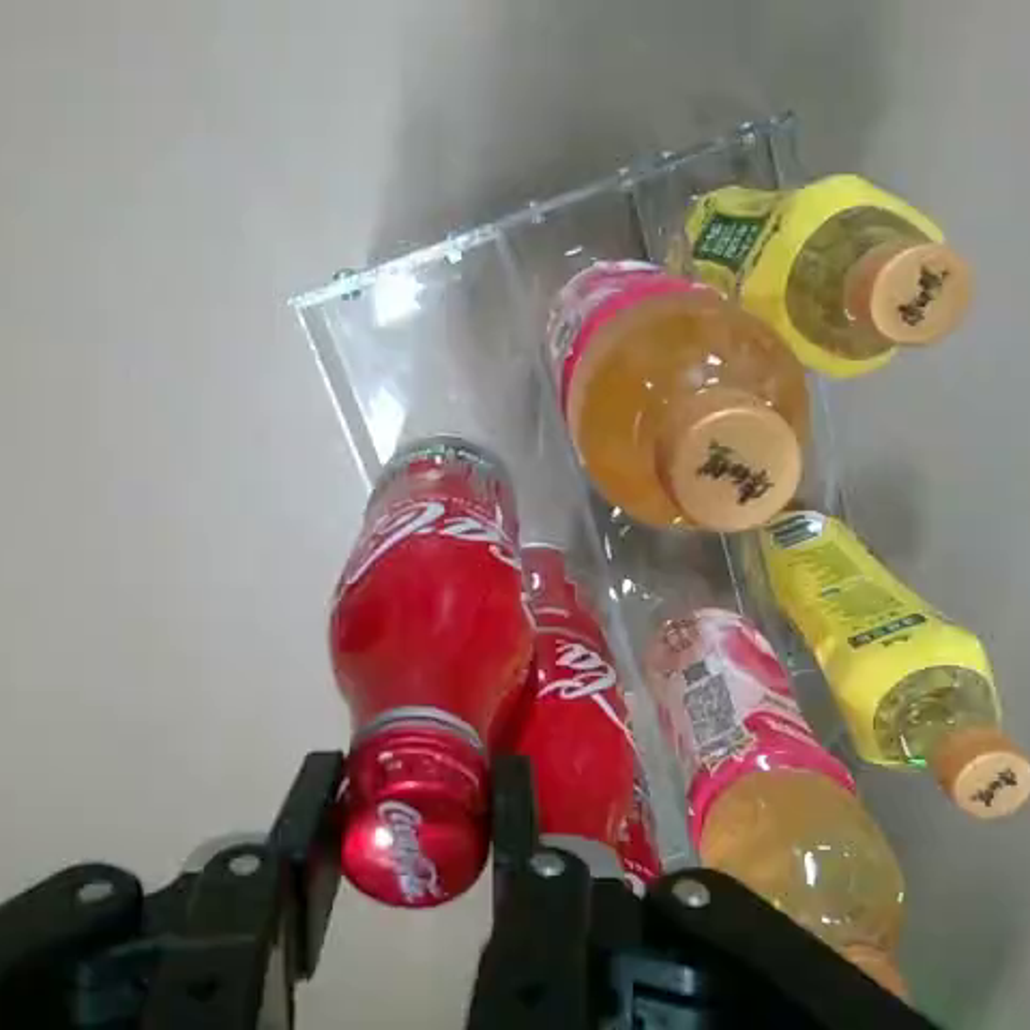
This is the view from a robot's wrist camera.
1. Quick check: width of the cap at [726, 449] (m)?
around 0.032 m
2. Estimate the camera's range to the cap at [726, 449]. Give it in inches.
around 7.1 in
